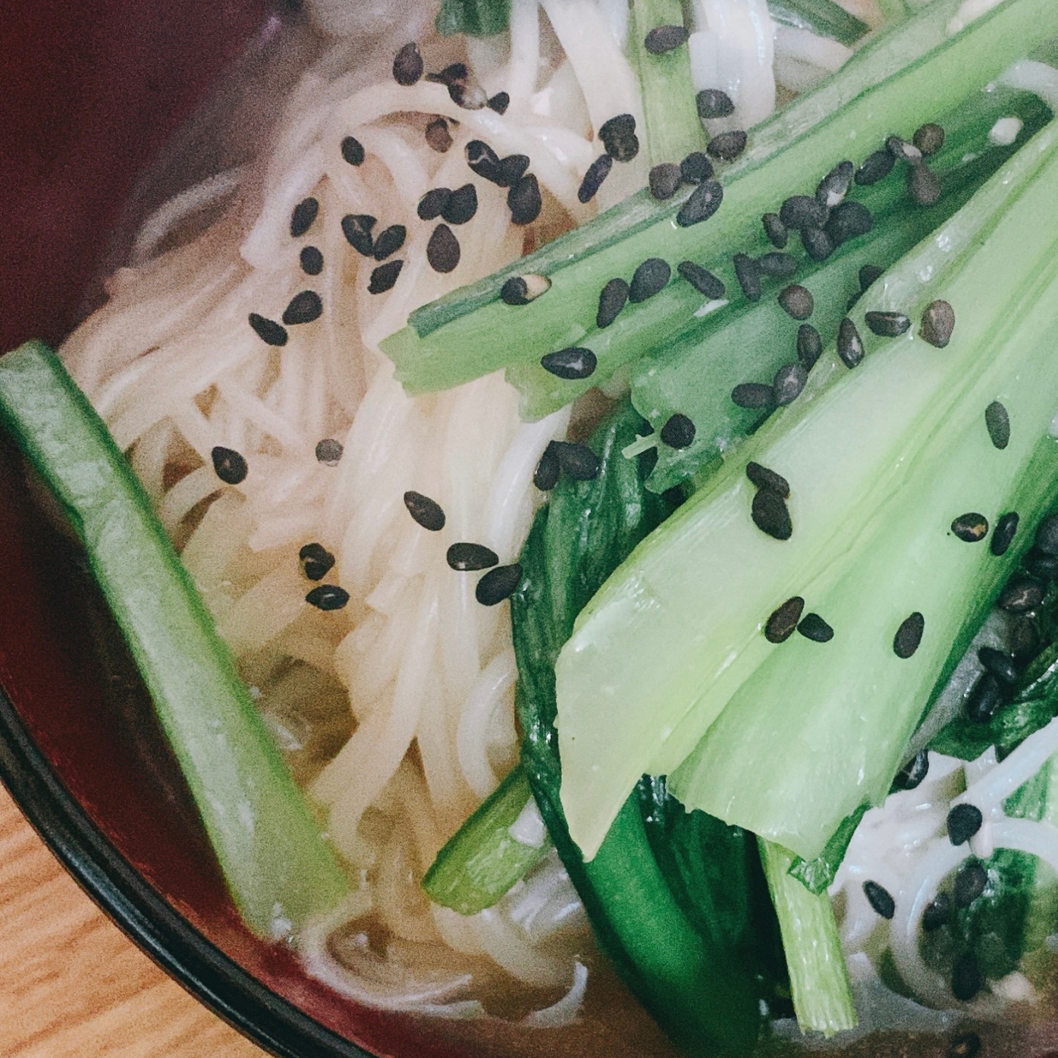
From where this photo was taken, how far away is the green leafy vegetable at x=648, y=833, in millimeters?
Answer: 155 mm
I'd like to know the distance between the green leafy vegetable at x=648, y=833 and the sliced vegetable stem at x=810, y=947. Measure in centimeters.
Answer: 1.7 cm
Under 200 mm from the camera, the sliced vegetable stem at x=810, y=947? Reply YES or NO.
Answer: YES
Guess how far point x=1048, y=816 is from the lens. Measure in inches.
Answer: 6.6 in
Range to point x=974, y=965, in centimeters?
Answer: 17.2 cm
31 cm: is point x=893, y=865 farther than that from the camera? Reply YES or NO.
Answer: NO
